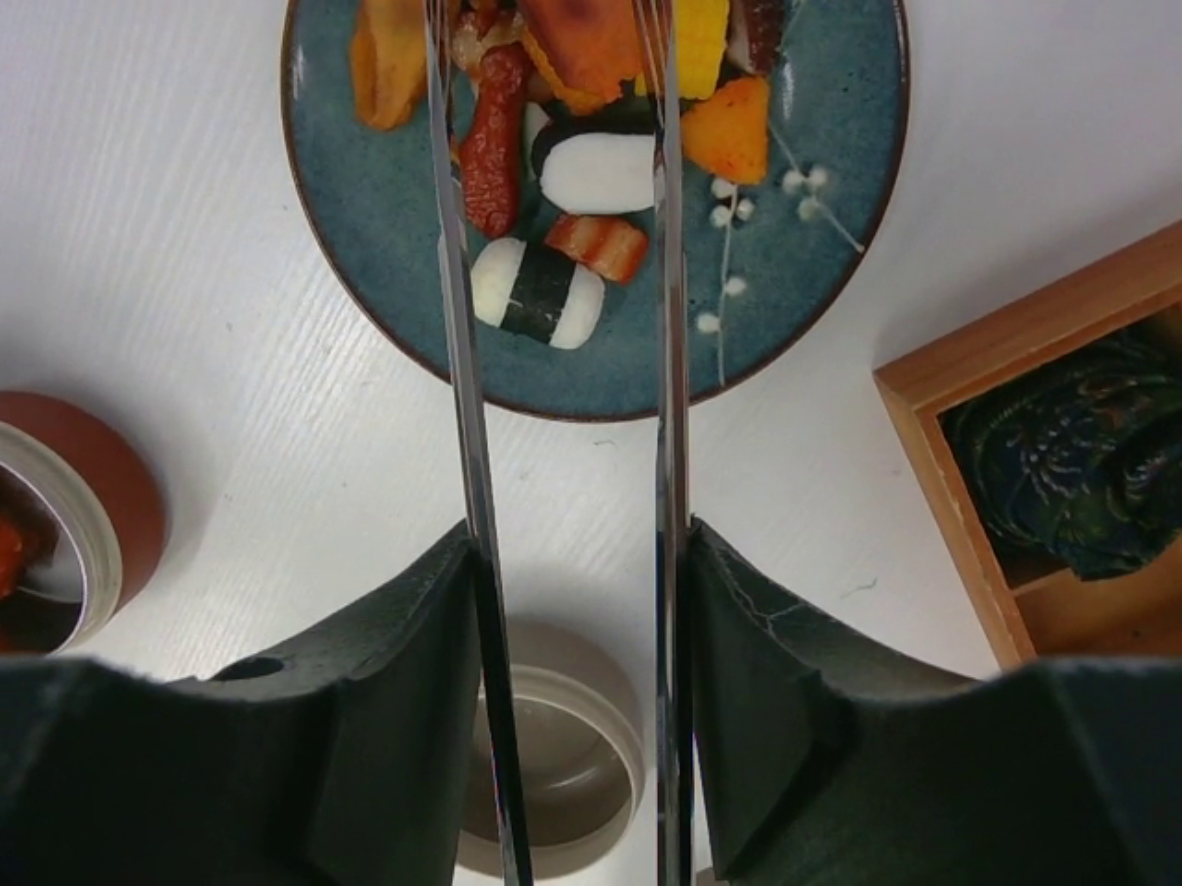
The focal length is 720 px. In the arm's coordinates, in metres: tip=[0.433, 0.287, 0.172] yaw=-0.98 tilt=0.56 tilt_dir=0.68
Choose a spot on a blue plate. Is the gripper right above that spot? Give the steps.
Blue plate: at (839, 102)
Spot straight below the gripper: (605, 372)
Error right in the picture ≈ 0.078 m
Error up in the picture ≈ 0.095 m
Picture right, in the arm's axes = (cos(yaw), sin(yaw)) = (cos(-0.98), sin(-0.98)) = (0.557, -0.830)
Picture up, in the arm's axes = (-sin(yaw), cos(yaw)) = (0.830, 0.557)
Move = error right × picture right + error up × picture up = 0.078 × (0.557, -0.830) + 0.095 × (0.830, 0.557) = (0.122, -0.012) m
New position = tip + move = (0.433, 0.287) + (0.122, -0.012) = (0.555, 0.275) m
Distance to move = √(0.122² + (-0.012)²) = 0.123 m
Lined up (within 0.02 m)? 0.123 ≥ 0.02, so no
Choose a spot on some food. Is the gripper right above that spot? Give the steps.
Food: at (530, 294)
Spot straight below the gripper: (605, 372)
Error right in the picture ≈ -0.026 m
Error up in the picture ≈ 0.033 m
Picture right, in the arm's axes = (cos(yaw), sin(yaw)) = (cos(-0.98), sin(-0.98)) = (0.557, -0.830)
Picture up, in the arm's axes = (-sin(yaw), cos(yaw)) = (0.830, 0.557)
Move = error right × picture right + error up × picture up = -0.026 × (0.557, -0.830) + 0.033 × (0.830, 0.557) = (0.013, 0.040) m
New position = tip + move = (0.433, 0.287) + (0.013, 0.040) = (0.446, 0.327) m
Distance to move = √(0.013² + 0.040²) = 0.042 m
Lined up (within 0.02 m)? 0.042 ≥ 0.02, so no
